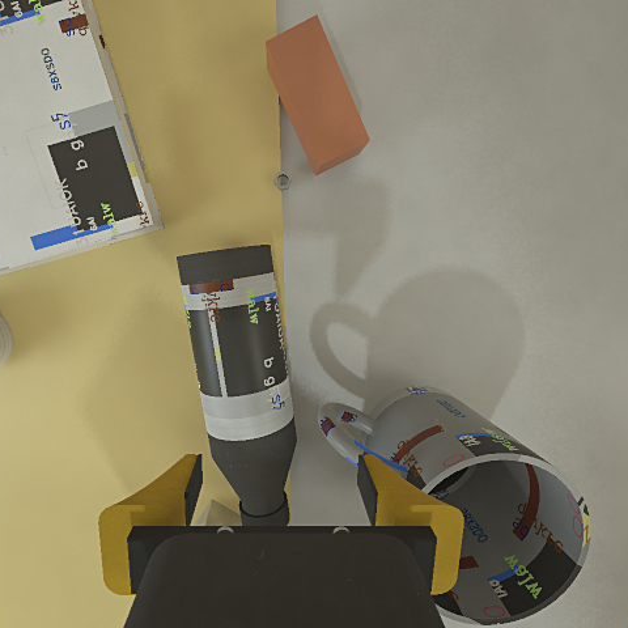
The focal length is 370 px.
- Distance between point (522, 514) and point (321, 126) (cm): 23.2
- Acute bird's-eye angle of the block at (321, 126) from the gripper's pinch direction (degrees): 63
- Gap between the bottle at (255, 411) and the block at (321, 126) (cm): 4.9
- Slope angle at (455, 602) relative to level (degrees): 88
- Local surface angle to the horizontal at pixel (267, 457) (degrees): 22
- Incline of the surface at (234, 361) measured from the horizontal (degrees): 0
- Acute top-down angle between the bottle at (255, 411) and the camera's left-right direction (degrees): 83
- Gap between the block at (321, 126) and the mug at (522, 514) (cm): 13.0
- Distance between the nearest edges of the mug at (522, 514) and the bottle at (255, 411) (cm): 1.6
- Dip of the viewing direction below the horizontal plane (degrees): 80
